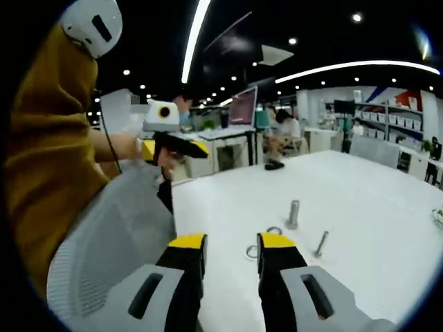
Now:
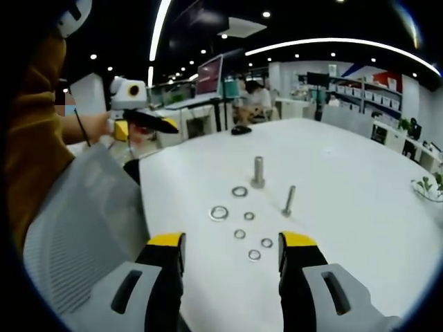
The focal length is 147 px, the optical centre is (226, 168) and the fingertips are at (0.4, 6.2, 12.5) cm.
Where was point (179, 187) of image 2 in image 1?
[213, 222]
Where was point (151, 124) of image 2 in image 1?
[182, 148]
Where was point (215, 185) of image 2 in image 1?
[248, 223]
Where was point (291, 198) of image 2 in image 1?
[323, 242]
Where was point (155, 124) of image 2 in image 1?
[185, 147]
